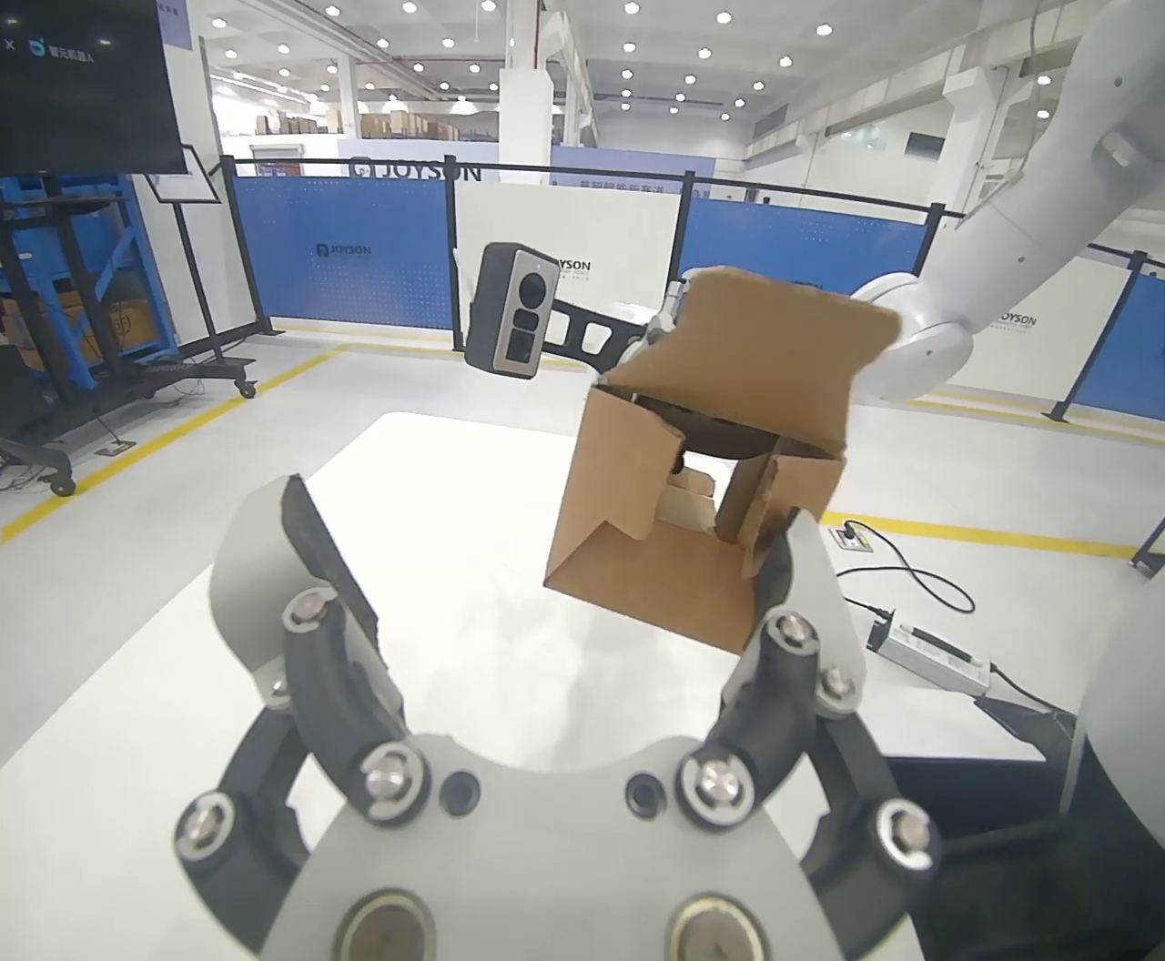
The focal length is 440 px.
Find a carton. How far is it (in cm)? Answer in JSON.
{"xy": [762, 355], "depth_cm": 9.2}
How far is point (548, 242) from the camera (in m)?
2.705
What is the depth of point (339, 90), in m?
3.940
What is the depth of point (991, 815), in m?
0.526
